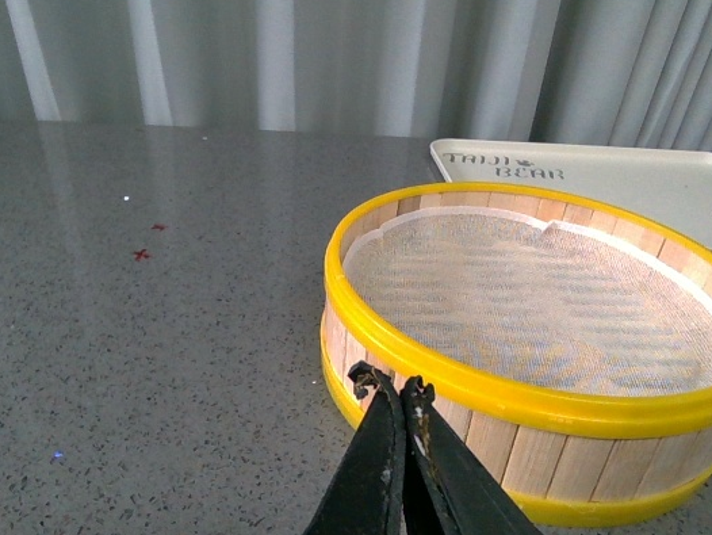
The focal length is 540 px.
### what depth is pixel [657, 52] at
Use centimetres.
65.6 centimetres.

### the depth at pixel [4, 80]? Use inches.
26.7 inches.

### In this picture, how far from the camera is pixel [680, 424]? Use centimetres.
19.8 centimetres.

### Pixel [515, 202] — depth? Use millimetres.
380 millimetres.

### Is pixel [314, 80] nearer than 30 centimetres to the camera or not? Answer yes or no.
No.

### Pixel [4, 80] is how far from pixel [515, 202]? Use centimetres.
66.0 centimetres.

